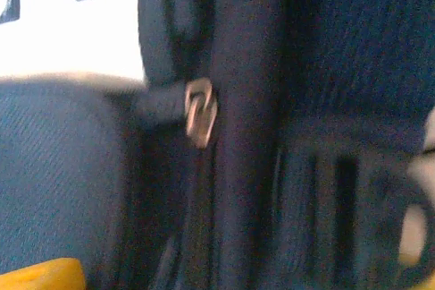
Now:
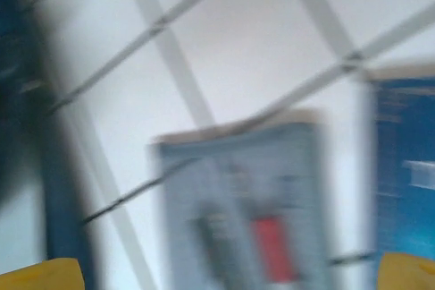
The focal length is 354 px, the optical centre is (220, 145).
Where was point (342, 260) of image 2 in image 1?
out of view
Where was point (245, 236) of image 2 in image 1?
out of view
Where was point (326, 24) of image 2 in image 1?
out of view
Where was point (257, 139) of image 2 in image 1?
out of view
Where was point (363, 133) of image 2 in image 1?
out of view
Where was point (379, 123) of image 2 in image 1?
out of view
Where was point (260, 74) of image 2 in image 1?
out of view
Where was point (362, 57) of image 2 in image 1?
out of view
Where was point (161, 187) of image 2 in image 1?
out of view
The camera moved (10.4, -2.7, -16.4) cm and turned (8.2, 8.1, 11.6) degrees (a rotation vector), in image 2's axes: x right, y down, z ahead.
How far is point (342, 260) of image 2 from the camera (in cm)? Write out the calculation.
Match in image 1: out of view, so can't triangulate
Depth by eye ≈ 20.6 cm
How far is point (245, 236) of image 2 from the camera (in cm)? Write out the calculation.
Match in image 1: out of view, so can't triangulate
Depth by eye ≈ 23.0 cm
